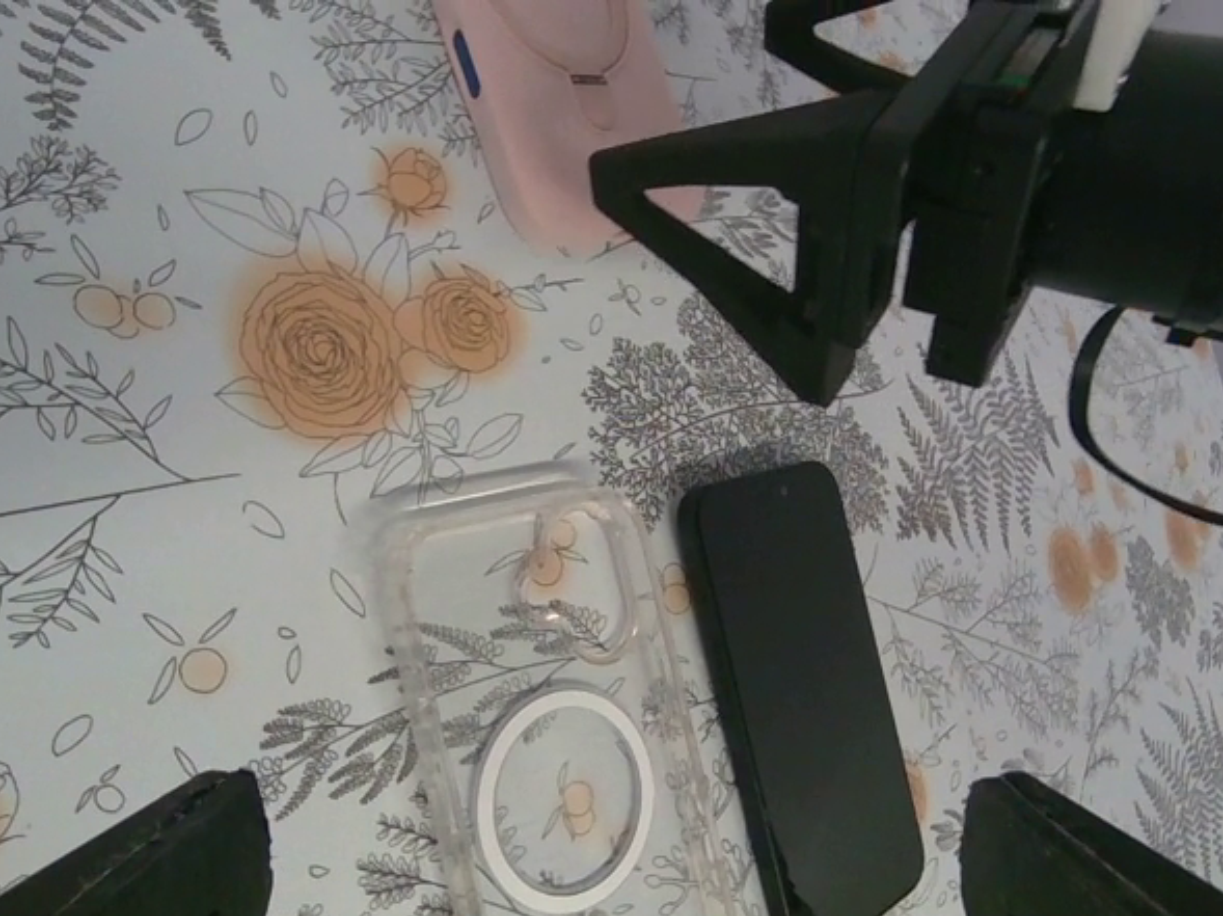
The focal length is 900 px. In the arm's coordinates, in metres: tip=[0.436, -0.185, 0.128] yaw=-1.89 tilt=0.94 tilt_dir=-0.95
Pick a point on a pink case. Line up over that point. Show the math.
Pink case: pixel (569, 98)
Going straight down, the gripper lands at: (262, 786)
Error right in the image ≈ 0.065 m
Error up in the image ≈ 0.190 m
Image right, in the arm's axes = (cos(yaw), sin(yaw)) = (cos(-1.89), sin(-1.89)) = (-0.314, -0.949)
Image up, in the arm's axes = (-sin(yaw), cos(yaw)) = (0.949, -0.314)
Move = error right * image right + error up * image up = 0.065 * (-0.314, -0.949) + 0.190 * (0.949, -0.314) = (0.160, -0.121) m
New position = tip + move = (0.436, -0.185) + (0.160, -0.121) = (0.596, -0.306) m
Distance to move = sqrt(0.160^2 + (-0.121)^2) = 0.201 m
Lined up before moving (within 0.02 m)? 0.201 >= 0.02, so no
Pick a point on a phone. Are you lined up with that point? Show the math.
Phone: pixel (771, 572)
Going straight down, the gripper lands at: (262, 786)
Error right in the image ≈ 0.148 m
Error up in the image ≈ 0.060 m
Image right, in the arm's axes = (cos(yaw), sin(yaw)) = (cos(-1.89), sin(-1.89)) = (-0.314, -0.949)
Image up, in the arm's axes = (-sin(yaw), cos(yaw)) = (0.949, -0.314)
Move = error right * image right + error up * image up = 0.148 * (-0.314, -0.949) + 0.060 * (0.949, -0.314) = (0.010, -0.159) m
New position = tip + move = (0.436, -0.185) + (0.010, -0.159) = (0.446, -0.344) m
Distance to move = sqrt(0.010^2 + (-0.159)^2) = 0.159 m
Lined up (within 0.02 m)? 0.159 >= 0.02, so no
